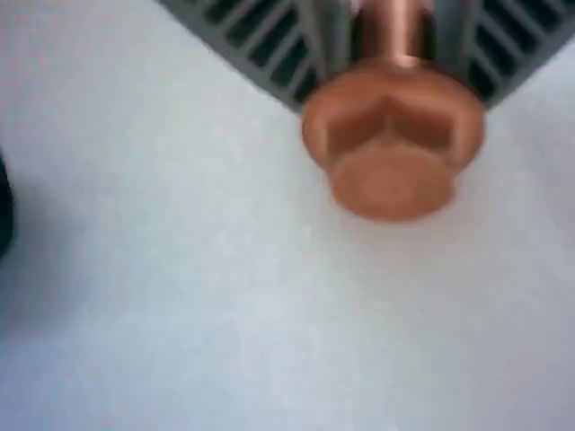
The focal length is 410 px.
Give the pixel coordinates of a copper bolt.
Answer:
(391, 145)

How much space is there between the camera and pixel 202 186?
0.371ft

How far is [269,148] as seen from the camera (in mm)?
111
